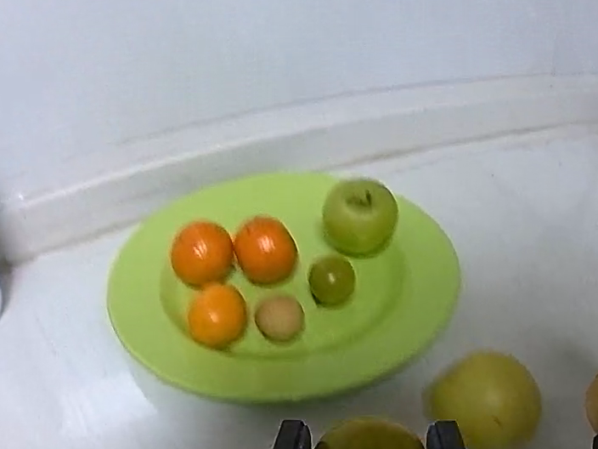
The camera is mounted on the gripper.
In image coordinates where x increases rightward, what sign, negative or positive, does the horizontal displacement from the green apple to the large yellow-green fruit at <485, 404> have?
positive
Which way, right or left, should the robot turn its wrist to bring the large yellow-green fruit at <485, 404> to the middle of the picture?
right
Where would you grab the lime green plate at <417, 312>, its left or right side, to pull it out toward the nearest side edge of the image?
right
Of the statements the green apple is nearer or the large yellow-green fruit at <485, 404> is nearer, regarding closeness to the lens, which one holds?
the large yellow-green fruit is nearer
